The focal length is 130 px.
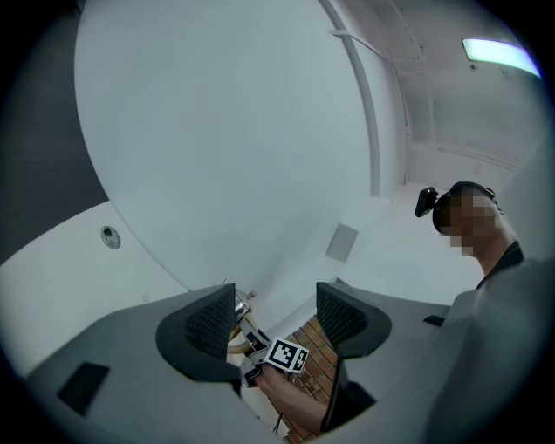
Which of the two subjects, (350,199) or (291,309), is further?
(350,199)

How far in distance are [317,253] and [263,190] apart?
0.525m

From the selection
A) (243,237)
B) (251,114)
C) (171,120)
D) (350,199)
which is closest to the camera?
(171,120)

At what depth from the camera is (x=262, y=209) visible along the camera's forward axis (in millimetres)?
501

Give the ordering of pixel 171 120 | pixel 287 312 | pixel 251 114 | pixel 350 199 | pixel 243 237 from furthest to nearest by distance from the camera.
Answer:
pixel 350 199
pixel 287 312
pixel 243 237
pixel 251 114
pixel 171 120

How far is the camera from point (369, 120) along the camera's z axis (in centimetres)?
65.4

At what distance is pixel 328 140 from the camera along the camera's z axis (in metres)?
0.557

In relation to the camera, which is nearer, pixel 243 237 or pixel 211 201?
pixel 211 201

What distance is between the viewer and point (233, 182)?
41.3 cm

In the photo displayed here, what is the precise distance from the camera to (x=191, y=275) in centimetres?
43.1

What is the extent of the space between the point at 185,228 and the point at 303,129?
583mm

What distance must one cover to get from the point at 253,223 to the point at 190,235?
0.229m

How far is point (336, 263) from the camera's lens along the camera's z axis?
750 mm

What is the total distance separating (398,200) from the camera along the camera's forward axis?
1063 mm

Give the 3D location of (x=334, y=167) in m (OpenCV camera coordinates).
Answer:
(0.302, -0.285, 0.633)

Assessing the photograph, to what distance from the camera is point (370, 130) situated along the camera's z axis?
2.261 feet

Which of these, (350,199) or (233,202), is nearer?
(233,202)

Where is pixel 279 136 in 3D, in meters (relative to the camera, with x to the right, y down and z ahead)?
(0.008, -0.318, 0.437)

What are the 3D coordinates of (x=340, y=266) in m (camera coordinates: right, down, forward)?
(0.380, 0.269, 0.727)

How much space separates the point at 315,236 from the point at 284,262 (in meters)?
0.226

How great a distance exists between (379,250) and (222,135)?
105.5cm

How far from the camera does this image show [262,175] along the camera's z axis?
1.495ft

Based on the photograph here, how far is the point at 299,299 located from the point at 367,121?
1213 millimetres
